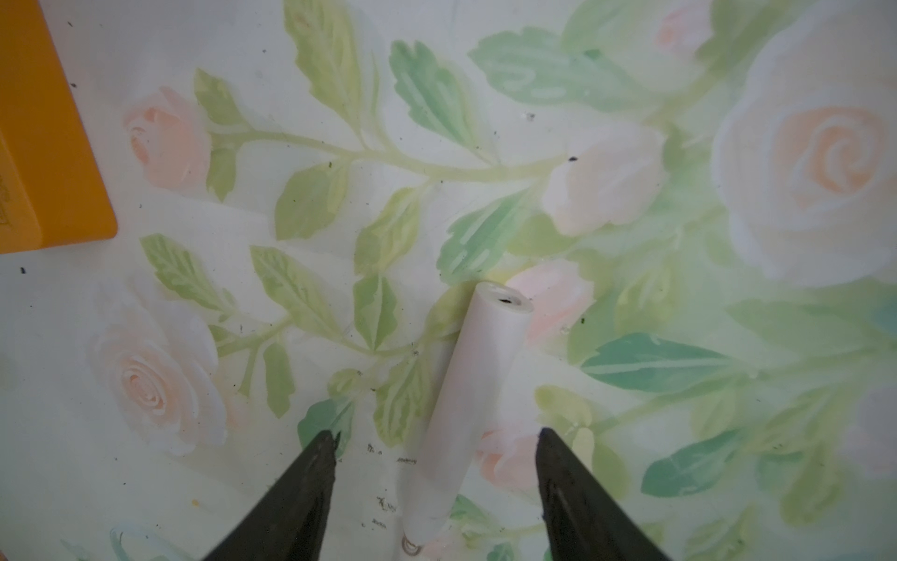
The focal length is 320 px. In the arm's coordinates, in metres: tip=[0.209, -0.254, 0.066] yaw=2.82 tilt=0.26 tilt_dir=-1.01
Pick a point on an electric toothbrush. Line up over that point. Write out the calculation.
Electric toothbrush: pixel (478, 379)
Spot straight below the gripper: (458, 371)
Offset right in the picture: about 0.009 m
Offset up in the picture: about -0.001 m
Picture right, in the arm's axes = (cos(yaw), sin(yaw)) = (cos(2.82), sin(2.82)) = (-0.949, 0.316)
Picture up, in the arm's axes = (-sin(yaw), cos(yaw)) = (-0.316, -0.949)
Move = offset right * picture right + offset up * picture up = 0.009 * (-0.949, 0.316) + (-0.001) * (-0.316, -0.949) = (-0.008, 0.004) m
Goal = tip + move = (0.209, -0.254) + (-0.008, 0.004) = (0.201, -0.250) m
Length of the move = sqrt((-0.008)^2 + 0.004^2) = 0.009 m
Lined up before moving (within 0.02 m)? 0.009 < 0.02, so yes
